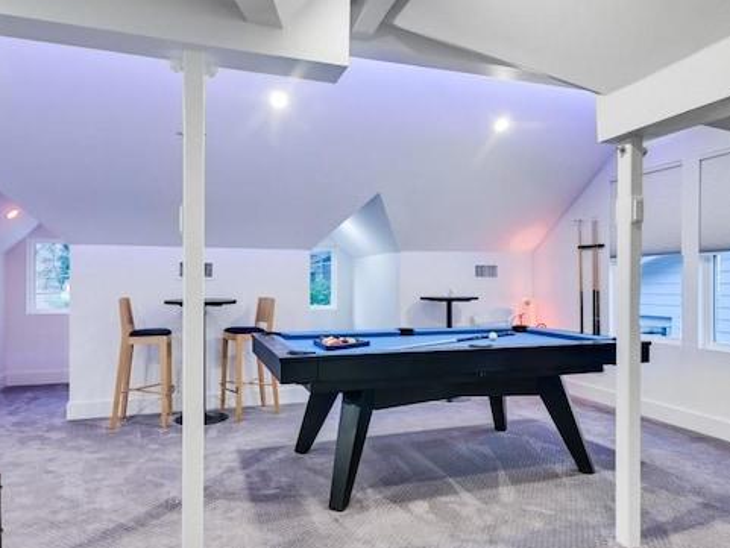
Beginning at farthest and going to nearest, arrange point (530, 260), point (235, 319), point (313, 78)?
1. point (530, 260)
2. point (235, 319)
3. point (313, 78)

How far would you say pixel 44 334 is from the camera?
6.23m

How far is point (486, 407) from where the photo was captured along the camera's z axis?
16.4 ft

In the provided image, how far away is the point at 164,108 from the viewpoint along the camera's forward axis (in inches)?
153

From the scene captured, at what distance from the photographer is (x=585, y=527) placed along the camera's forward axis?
8.30 ft

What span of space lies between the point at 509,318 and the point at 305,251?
229 centimetres

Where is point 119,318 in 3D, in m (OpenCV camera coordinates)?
(-2.21, 0.40, 4.84)

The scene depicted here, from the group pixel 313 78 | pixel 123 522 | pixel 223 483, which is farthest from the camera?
pixel 223 483

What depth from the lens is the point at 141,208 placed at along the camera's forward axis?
460cm

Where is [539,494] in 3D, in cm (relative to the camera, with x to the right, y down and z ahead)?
(98, 124, 294)

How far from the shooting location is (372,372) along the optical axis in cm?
270

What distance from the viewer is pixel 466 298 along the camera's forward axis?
18.4 feet

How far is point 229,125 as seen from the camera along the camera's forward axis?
13.6 feet

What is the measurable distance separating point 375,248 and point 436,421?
8.15 feet

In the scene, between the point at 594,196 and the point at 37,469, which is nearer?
the point at 37,469

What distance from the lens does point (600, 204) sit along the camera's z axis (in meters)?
5.37

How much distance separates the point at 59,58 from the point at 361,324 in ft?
14.8

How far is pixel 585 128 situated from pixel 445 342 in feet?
9.32

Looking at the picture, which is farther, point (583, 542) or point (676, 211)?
point (676, 211)

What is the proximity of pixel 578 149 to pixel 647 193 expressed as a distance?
0.77 m

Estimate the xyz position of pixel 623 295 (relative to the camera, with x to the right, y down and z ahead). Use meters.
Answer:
(1.17, 0.10, 2.39)

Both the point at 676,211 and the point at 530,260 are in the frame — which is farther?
the point at 530,260

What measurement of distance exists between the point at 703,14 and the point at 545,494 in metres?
2.40
